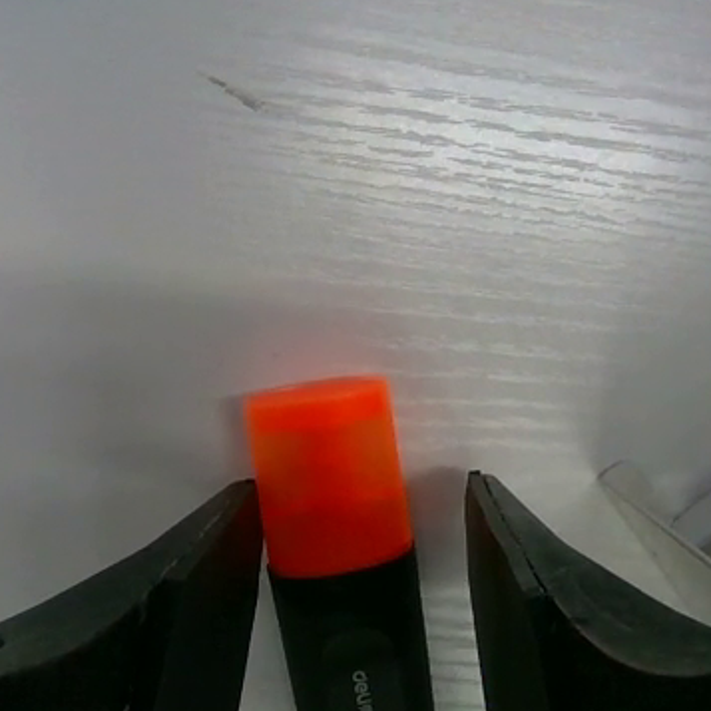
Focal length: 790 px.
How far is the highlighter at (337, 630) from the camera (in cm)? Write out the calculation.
True span ~ 2.5 cm
Opposite edges: (282, 639), (420, 617)
Span in pixels = sqrt((420 - 282)**2 + (639 - 617)**2) = 140 px
Distance = focal length * true span / span in pixels = 790 * 2.5 / 140 = 14.1 cm
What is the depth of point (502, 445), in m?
0.155
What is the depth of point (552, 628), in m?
0.080
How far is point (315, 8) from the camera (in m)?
0.138
